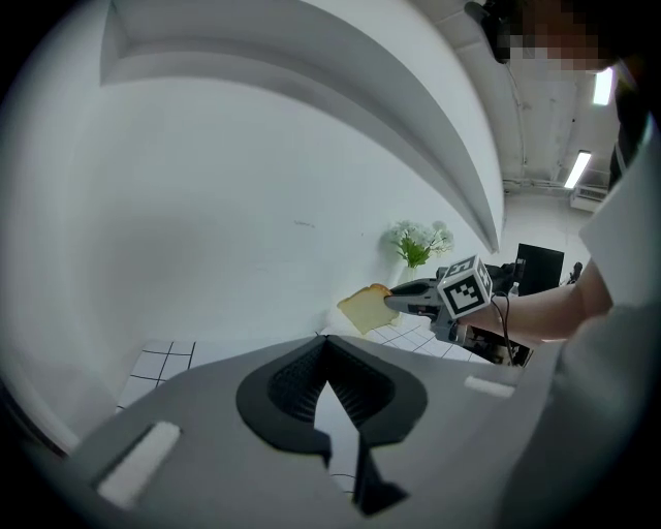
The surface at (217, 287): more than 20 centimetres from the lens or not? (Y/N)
Y.

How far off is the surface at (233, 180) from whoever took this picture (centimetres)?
That's 24.8 centimetres.

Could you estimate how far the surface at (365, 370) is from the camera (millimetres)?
Depth: 70 millimetres.

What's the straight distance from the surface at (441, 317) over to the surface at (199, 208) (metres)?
About 0.483 metres apart.

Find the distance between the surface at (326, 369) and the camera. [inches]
That's 3.8 inches.

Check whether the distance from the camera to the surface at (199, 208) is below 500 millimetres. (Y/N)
Y.

